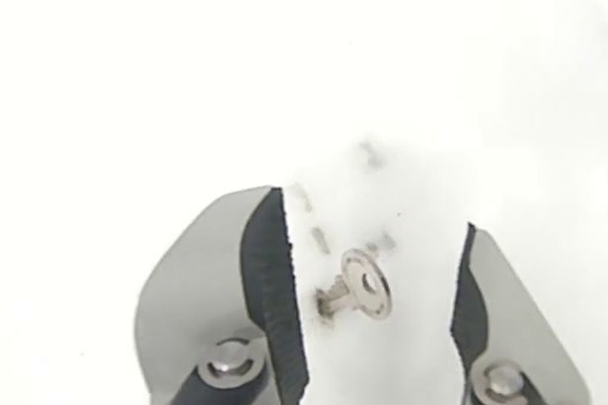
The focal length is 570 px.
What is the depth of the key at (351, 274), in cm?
17.1
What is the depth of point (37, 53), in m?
0.189
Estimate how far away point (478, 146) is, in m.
0.164
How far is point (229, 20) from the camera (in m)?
0.179
